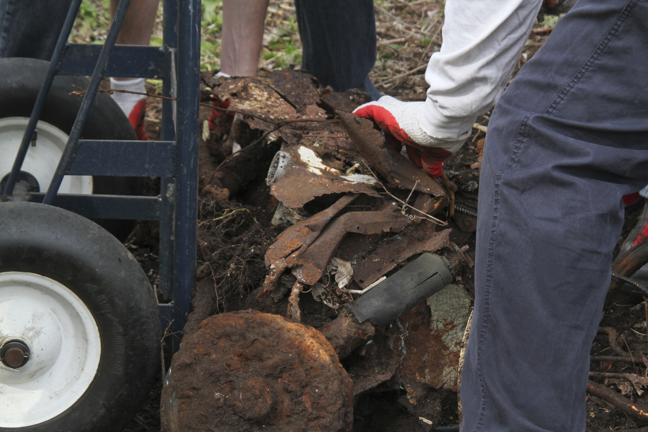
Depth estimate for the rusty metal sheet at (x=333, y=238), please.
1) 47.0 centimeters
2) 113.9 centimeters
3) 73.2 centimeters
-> 2
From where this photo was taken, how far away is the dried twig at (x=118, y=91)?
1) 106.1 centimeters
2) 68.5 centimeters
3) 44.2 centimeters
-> 1
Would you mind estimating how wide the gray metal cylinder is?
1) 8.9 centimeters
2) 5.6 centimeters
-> 2
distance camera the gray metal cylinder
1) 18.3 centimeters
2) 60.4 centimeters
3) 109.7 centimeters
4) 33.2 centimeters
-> 3
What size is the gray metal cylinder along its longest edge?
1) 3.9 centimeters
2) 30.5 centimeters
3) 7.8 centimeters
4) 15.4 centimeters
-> 4
